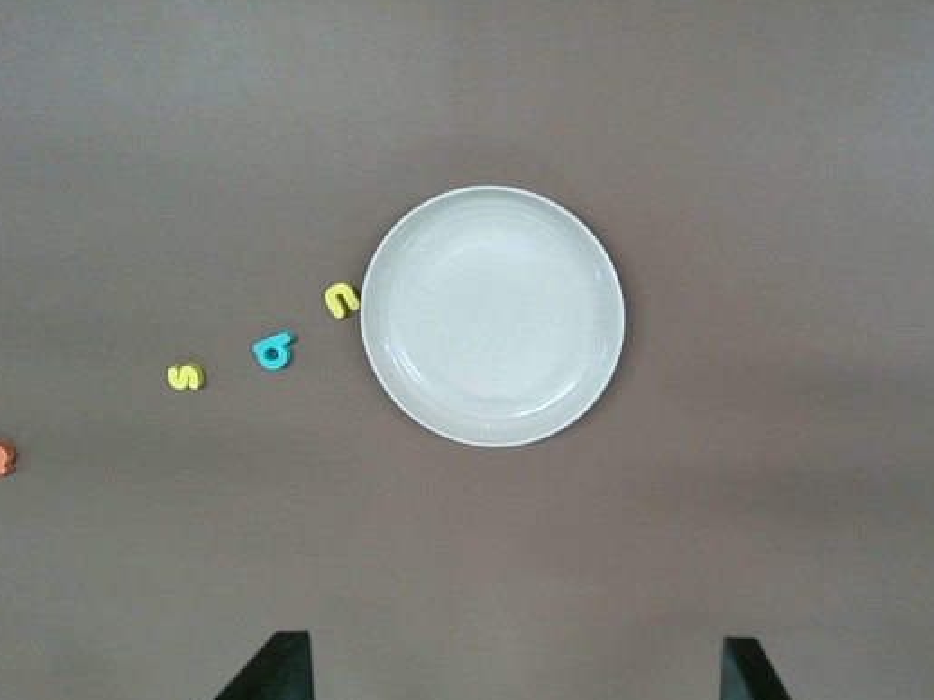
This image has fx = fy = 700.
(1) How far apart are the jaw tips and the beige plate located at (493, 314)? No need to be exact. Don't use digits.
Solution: Forty centimetres.
